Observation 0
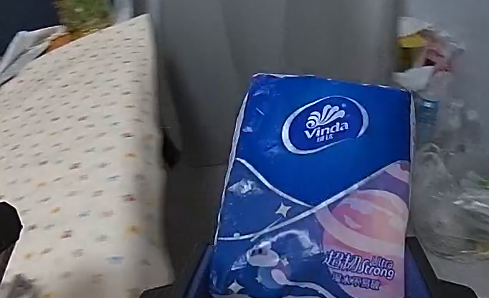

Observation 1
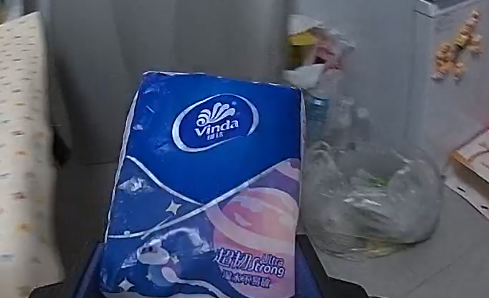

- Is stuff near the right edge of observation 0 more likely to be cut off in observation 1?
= no
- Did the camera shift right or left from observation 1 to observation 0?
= left
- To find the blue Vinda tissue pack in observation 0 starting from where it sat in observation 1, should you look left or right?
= right
